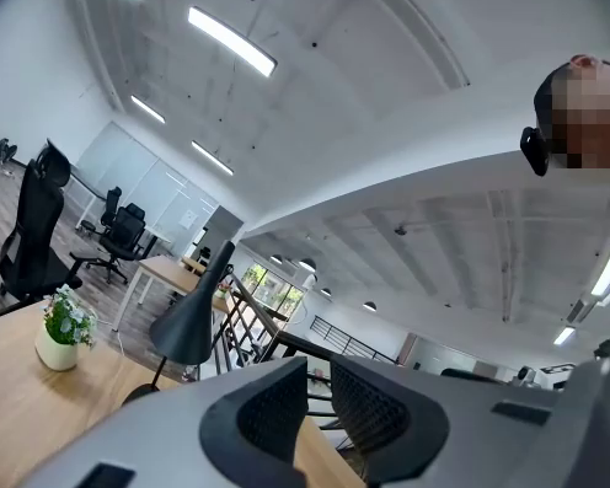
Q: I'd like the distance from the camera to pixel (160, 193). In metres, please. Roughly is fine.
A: 4.2
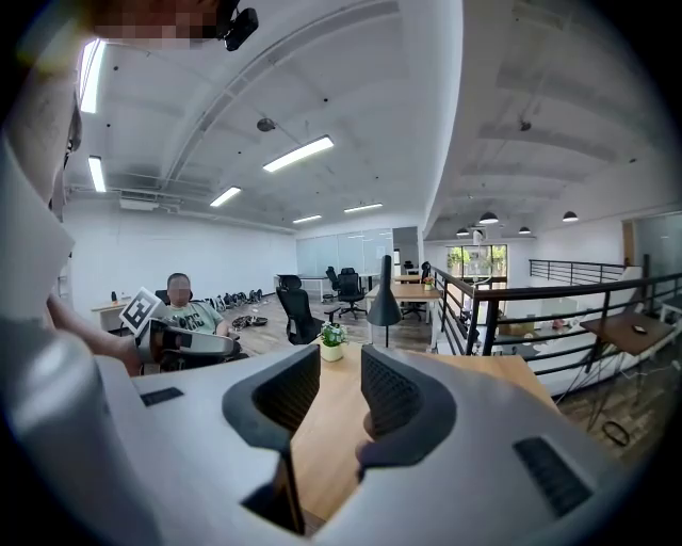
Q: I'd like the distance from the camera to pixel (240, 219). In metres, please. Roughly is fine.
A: 4.7
